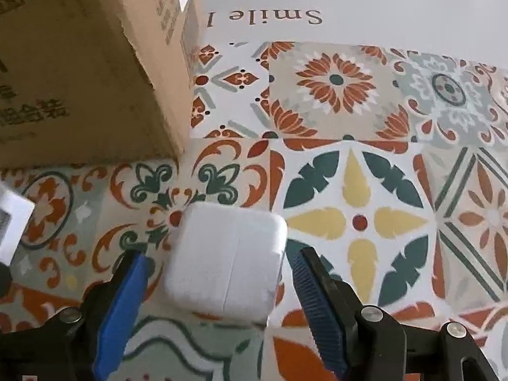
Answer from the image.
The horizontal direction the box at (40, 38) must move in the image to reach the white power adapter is right.
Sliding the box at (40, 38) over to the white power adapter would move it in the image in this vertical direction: down.
